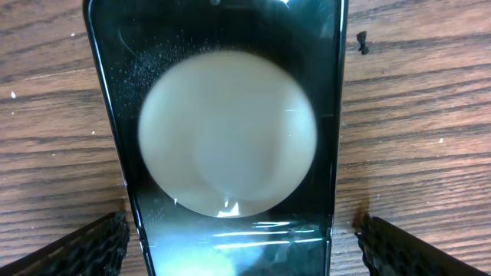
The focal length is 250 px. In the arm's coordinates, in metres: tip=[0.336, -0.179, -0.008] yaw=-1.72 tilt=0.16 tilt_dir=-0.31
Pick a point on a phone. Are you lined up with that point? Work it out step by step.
Phone: pixel (222, 249)
Going straight down, the gripper lands at: (243, 226)
Error right in the picture ≈ -0.008 m
Error up in the picture ≈ -0.009 m
Picture right, in the arm's axes = (cos(yaw), sin(yaw)) = (cos(-1.72), sin(-1.72)) = (-0.149, -0.989)
Picture up, in the arm's axes = (-sin(yaw), cos(yaw)) = (0.989, -0.149)
Move = error right * picture right + error up * picture up = -0.008 * (-0.149, -0.989) + (-0.009) * (0.989, -0.149) = (-0.008, 0.009) m
New position = tip + move = (0.336, -0.179) + (-0.008, 0.009) = (0.328, -0.170) m
Length of the move = sqrt((-0.008)^2 + 0.009^2) = 0.012 m
Lined up (within 0.02 m)? 0.012 < 0.02, so yes
